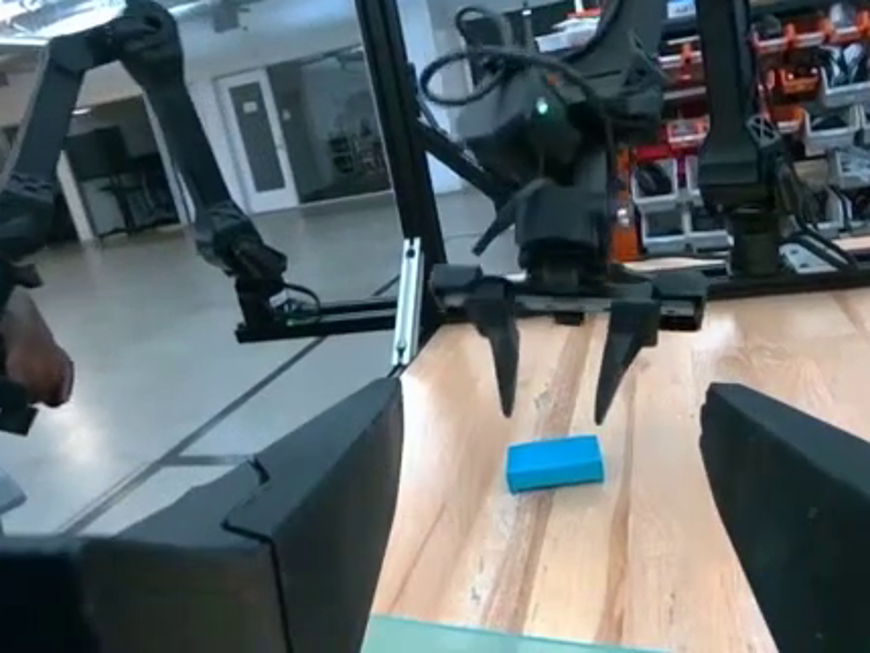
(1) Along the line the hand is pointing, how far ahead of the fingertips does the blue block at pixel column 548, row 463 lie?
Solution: 25.8 cm
